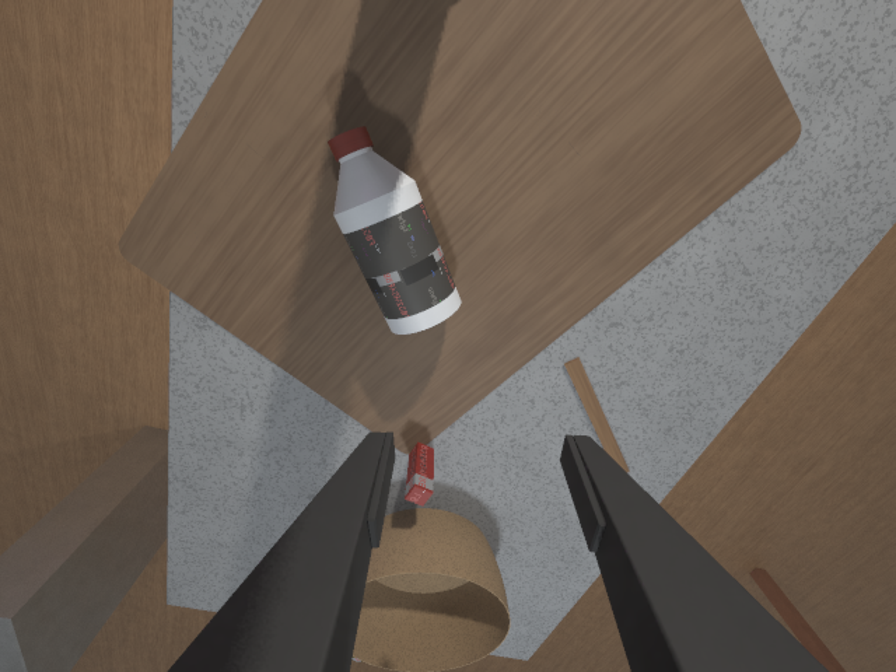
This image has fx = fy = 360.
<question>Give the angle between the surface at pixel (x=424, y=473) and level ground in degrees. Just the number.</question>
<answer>90</answer>
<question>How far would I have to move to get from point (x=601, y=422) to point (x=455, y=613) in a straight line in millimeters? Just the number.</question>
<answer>371</answer>
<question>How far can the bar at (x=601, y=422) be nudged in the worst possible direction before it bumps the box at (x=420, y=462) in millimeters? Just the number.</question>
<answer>180</answer>
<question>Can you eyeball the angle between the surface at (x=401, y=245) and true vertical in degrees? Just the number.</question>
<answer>73</answer>
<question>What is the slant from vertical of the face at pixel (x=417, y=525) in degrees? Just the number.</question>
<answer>13</answer>
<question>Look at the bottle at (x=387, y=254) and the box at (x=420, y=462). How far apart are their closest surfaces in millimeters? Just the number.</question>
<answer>167</answer>
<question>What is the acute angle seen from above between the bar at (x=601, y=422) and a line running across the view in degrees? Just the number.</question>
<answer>61</answer>
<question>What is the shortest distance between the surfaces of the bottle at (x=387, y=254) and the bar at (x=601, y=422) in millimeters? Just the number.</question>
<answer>145</answer>
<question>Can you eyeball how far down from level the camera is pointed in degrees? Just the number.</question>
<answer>64</answer>
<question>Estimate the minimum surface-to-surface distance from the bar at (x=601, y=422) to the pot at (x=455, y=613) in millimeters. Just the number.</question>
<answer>190</answer>
